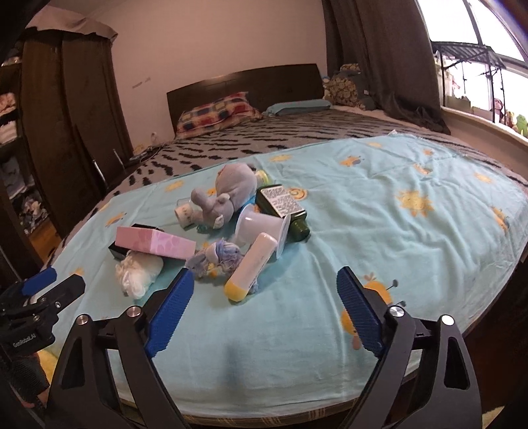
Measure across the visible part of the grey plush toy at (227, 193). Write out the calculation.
Actual span ≈ 11.2 cm
Edge pixels: (192, 220), (254, 173)
Span in pixels = sqrt((254 - 192)^2 + (220 - 173)^2) = 78 px
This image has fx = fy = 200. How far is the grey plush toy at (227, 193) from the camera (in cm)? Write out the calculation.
Distance from the camera = focal length * actual span / span in pixels = 200 * 11.2 / 78 = 28.7 cm
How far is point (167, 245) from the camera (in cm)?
19.3
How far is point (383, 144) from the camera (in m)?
0.484
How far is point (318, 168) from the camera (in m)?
0.391
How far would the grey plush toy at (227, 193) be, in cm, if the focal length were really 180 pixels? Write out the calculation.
Distance from the camera = focal length * actual span / span in pixels = 180 * 11.2 / 78 = 25.8 cm
